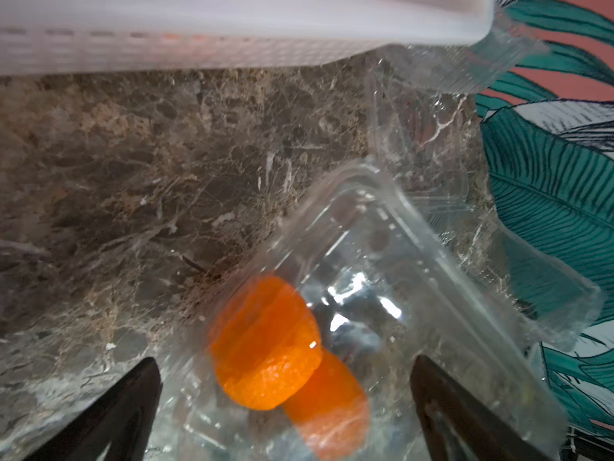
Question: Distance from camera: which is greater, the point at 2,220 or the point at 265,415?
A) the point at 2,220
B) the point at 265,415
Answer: B

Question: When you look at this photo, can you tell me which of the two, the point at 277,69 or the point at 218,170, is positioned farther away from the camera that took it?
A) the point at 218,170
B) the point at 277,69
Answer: B

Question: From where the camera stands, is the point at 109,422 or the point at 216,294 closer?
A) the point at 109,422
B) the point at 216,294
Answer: A

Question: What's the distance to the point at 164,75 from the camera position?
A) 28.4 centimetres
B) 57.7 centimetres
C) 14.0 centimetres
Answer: C

